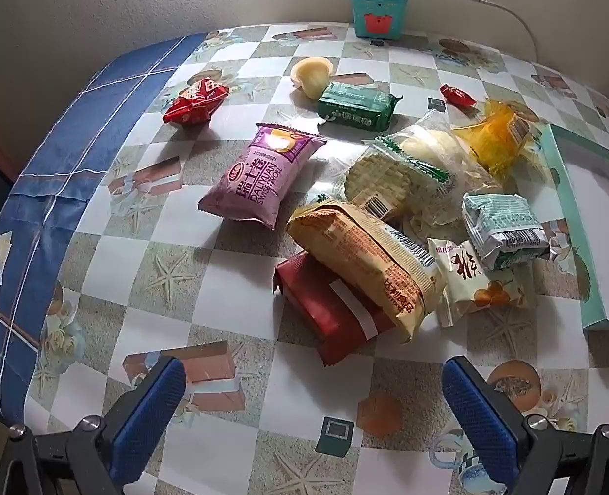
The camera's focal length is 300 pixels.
Query: Next: point <247, 316> or point <242, 451>, which is closer to the camera?
Result: point <242, 451>
Query: What's the depth of point <250, 291> in this frame? Give it in millimetres. Roughly is fine.
Result: 215 mm
Query: Where along the depth axis is point <304, 453>, counting from the camera? Give it in millimetres. Roughly is fine.
Result: 159 mm
Query: What depth would a depth sensor at the camera report for point <411, 370>? Give it in millimetres. Roughly is fine.
Result: 179 mm
Query: Am I right that point <231, 425> is closer to the camera than point <98, 198>, or not?
Result: yes
